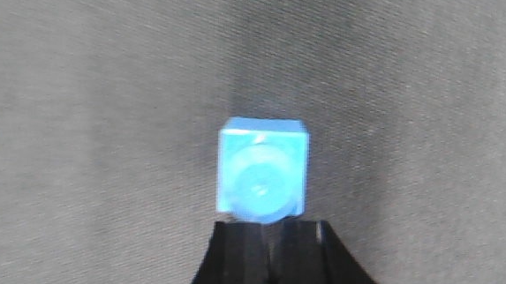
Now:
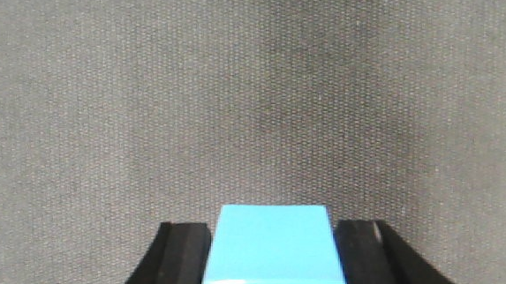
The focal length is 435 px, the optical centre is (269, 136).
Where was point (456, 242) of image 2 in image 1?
[423, 162]
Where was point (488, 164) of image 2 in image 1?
[461, 80]
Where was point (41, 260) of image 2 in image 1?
out of view
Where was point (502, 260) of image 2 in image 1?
[468, 180]
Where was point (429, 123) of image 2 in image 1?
[403, 35]
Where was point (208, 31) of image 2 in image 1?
out of view
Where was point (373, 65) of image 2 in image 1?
out of view
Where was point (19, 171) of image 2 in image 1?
out of view
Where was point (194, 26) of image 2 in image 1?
out of view
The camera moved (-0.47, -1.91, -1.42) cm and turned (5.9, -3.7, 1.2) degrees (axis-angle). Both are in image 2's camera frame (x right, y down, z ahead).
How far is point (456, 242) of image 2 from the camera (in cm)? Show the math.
In image 1: (423, 162)
Lens distortion: small
With the camera's turn undone = (423, 162) rotated by (-5.9, 3.7, -1.2) degrees = (458, 205)
Parallax in y = 205 - 242 = -37 px
Pixels from centre = 205 - 136 = 69 px
Depth = (focal length × move down - pixels from centre × move ahead) / parallax = (435 × (-1.91) - 69 × (-1.42)) / (-37) = (-830.85 - (-97.98)) / (-37) = -732.87 / (-37) = 19.8 cm
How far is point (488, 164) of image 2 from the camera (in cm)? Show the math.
In image 1: (461, 80)
Lens distortion: small
With the camera's turn undone = (461, 80) rotated by (-5.9, 3.7, -1.2) degrees = (493, 120)
Parallax in y = 120 - 164 = -44 px
Pixels from centre = 120 - 136 = -16 px
Depth = (focal length × move down - pixels from centre × move ahead) / parallax = (435 × (-1.91) - (-16) × (-1.42)) / (-44) = (-830.85 - 22.72) / (-44) = -853.57 / (-44) = 19.4 cm
